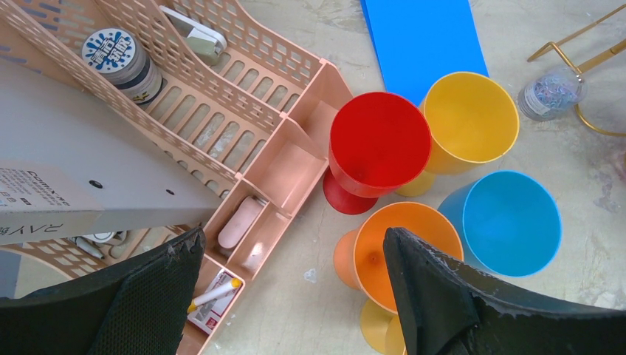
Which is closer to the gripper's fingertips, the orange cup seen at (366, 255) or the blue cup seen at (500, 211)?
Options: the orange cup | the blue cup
the orange cup
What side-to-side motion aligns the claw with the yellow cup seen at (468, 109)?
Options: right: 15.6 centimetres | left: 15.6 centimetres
right: 15.6 centimetres
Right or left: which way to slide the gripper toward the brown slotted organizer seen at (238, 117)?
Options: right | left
left
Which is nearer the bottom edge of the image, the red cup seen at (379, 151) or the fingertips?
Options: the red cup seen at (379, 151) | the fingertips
the fingertips
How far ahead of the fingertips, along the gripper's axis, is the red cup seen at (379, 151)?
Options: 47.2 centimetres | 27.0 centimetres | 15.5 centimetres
15.5 centimetres
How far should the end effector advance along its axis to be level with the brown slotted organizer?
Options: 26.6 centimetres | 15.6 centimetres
26.6 centimetres
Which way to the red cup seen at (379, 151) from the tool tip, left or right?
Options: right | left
right
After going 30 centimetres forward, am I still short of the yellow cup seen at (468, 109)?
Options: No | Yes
No
